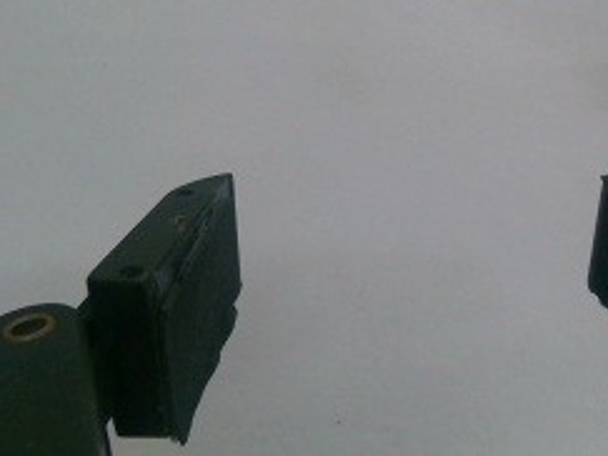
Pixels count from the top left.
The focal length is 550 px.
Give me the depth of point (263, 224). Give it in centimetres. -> Looks like 21.5 cm.
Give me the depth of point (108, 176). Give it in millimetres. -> 224 mm, roughly.
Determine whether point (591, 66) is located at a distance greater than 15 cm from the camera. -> Yes
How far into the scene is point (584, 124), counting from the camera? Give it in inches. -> 11.4 in.
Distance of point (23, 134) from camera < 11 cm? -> No
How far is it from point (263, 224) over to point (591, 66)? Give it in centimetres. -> Just about 26.4 cm.
